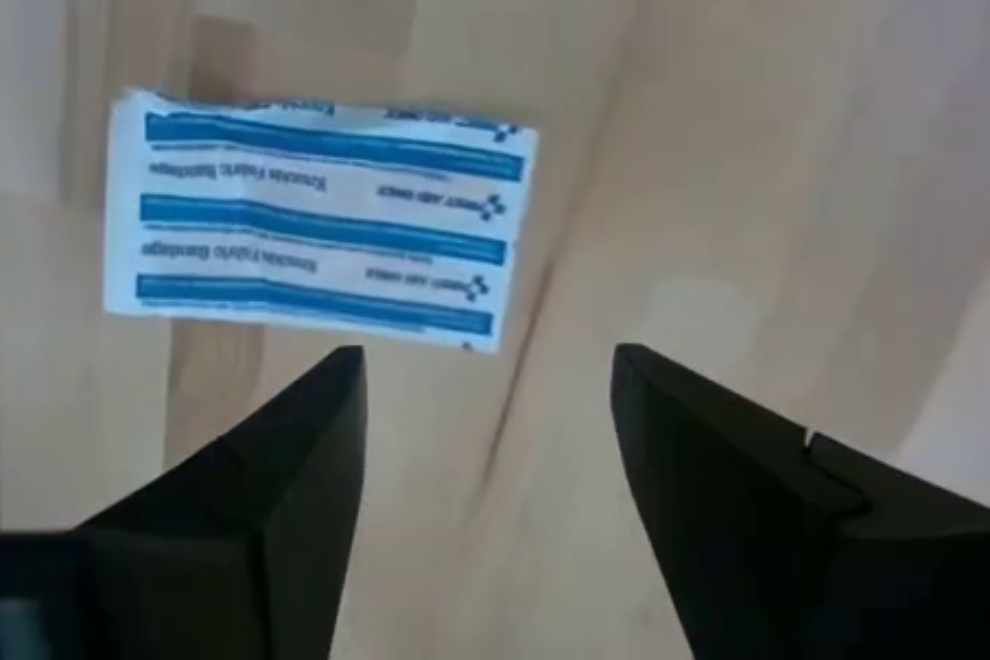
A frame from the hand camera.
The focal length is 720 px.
(1) In Hebrew reading order, which of the limp blue-striped white paper packet @ (322, 215) or the blue-striped strip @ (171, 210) would be read last?
(A) the blue-striped strip
(B) the limp blue-striped white paper packet
Solution: A
(2) From this camera angle, which side of the limp blue-striped white paper packet @ (322, 215) should you search to find the blue-striped strip: right or left?
(A) right
(B) left
Solution: B
